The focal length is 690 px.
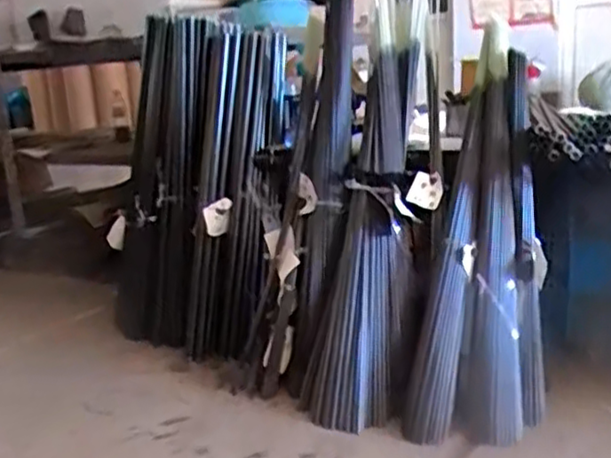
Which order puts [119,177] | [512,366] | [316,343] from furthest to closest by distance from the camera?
[119,177] > [316,343] > [512,366]

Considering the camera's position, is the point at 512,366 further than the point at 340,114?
No

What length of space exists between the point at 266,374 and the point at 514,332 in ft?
1.915

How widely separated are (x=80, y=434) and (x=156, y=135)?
2.874 feet

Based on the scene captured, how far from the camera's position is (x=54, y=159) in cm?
273.7

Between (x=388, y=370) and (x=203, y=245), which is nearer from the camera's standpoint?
(x=388, y=370)

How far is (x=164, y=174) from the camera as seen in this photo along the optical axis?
1964 mm

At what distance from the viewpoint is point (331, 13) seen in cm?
177.2

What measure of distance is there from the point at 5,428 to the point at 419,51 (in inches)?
50.23

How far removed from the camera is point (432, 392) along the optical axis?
4.817ft

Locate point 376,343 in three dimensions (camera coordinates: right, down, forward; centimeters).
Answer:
(15.9, 26.0, 156.7)

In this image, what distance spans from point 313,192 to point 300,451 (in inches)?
23.57

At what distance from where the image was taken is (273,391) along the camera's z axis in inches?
64.45

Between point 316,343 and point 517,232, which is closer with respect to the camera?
point 517,232

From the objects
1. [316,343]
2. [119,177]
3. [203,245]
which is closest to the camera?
[316,343]

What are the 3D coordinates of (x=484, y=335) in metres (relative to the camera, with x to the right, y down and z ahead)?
(0.377, 0.226, 1.462)

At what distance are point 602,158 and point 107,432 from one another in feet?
3.960

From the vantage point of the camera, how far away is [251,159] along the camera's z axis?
6.193 ft

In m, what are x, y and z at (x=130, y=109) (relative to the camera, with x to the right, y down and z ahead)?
(-0.680, -0.463, 2.692)

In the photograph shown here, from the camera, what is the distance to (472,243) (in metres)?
1.476

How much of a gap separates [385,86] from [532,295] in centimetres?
58.1

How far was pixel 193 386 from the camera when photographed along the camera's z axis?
1.696 metres

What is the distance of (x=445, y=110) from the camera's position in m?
1.840
